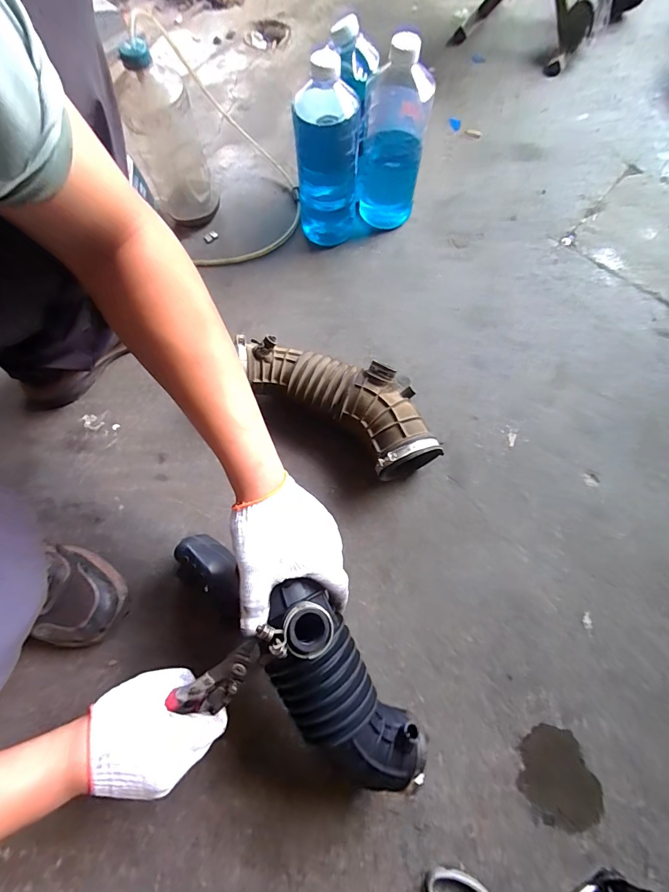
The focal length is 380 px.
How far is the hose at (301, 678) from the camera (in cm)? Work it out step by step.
Opposite edges: (207, 535), (401, 792)
Real span ≈ 35.2 cm
Span in pixels = √((401 − 207)² + (792 − 535)²) = 322 px
Distance from the camera = focal length × real span ÷ span in pixels = 380 × 35.2 ÷ 322 = 41.5 cm
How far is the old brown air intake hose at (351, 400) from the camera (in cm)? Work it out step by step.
Opposite edges: (235, 335), (423, 467)
Real span ≈ 33.8 cm
Span in pixels = √((423 − 235)² + (467 − 335)²) = 230 px
Distance from the camera = focal length × real span ÷ span in pixels = 380 × 33.8 ÷ 230 = 55.8 cm
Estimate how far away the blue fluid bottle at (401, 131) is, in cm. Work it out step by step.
Opposite edges: (411, 32), (373, 229)
Real span ≈ 32.3 cm
Span in pixels = √((411 − 373)² + (229 − 32)²) = 201 px
Distance from the camera = focal length × real span ÷ span in pixels = 380 × 32.3 ÷ 201 = 61.1 cm
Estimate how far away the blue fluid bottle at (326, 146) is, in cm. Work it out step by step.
Opposite edges: (327, 45), (327, 247)
Real span ≈ 32.2 cm
Span in pixels = 247 − 45 = 202 px
Distance from the camera = focal length × real span ÷ span in pixels = 380 × 32.2 ÷ 202 = 60.6 cm
